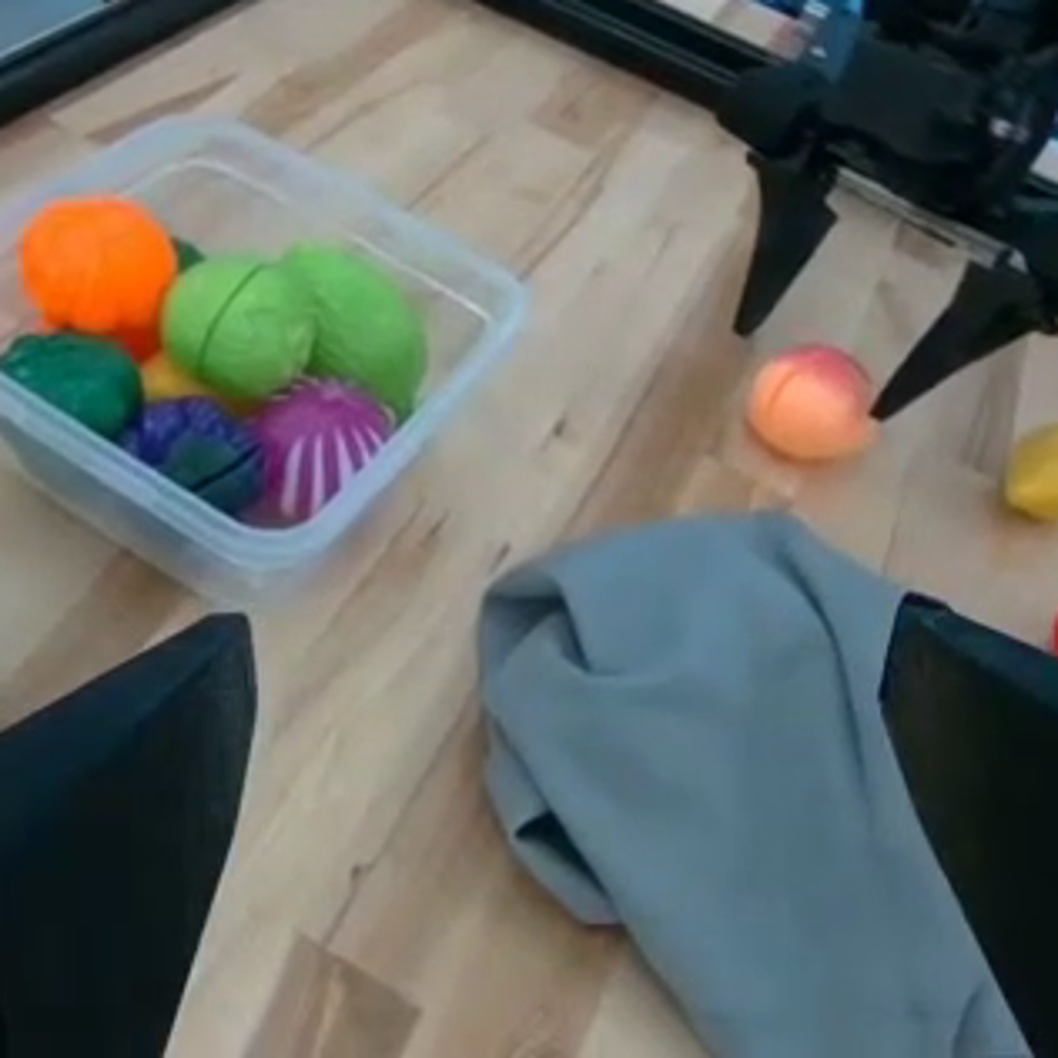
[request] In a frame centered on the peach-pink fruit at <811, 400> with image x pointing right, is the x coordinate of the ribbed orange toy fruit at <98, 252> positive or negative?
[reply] Negative
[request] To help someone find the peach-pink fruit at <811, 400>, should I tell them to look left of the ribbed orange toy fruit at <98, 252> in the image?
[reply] No
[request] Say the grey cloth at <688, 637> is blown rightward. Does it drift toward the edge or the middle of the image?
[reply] The edge
